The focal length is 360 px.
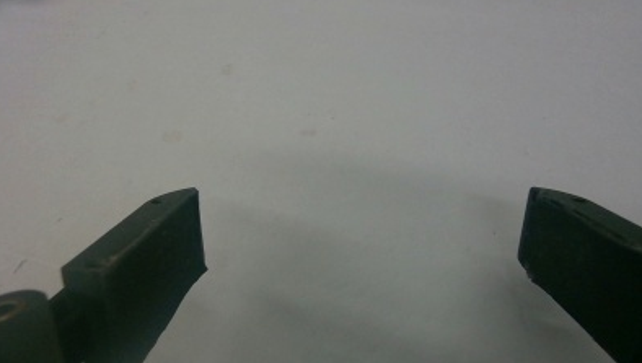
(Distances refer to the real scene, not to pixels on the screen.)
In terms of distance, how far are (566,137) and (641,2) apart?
3.75 inches

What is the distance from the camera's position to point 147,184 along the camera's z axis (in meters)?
0.14

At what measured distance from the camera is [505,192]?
120mm

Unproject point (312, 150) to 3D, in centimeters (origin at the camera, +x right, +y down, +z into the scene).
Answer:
(-0.3, -1.2, 14.0)

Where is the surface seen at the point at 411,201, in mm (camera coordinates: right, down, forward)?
(31, 7, 123)

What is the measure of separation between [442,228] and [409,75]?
7.4 centimetres

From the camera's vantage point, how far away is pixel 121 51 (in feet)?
0.64

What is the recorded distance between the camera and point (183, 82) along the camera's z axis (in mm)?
173

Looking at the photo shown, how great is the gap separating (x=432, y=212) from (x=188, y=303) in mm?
85

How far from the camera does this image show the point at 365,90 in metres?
0.15

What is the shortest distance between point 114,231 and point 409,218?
86 millimetres

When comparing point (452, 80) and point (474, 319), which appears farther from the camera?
point (452, 80)

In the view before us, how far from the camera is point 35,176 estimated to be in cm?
15.2

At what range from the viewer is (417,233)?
11.6cm

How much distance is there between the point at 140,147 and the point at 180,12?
0.336 feet

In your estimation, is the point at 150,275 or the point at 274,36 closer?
the point at 150,275

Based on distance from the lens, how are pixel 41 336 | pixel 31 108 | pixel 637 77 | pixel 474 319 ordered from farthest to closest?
pixel 31 108, pixel 637 77, pixel 474 319, pixel 41 336

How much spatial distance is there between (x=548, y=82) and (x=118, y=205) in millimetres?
179

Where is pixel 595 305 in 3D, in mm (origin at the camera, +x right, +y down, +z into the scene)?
(54, 24, 68)

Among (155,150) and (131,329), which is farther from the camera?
(155,150)

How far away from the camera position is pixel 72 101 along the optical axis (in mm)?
176

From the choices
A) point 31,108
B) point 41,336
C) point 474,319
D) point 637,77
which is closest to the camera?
point 41,336

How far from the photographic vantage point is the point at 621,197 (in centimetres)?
11.3
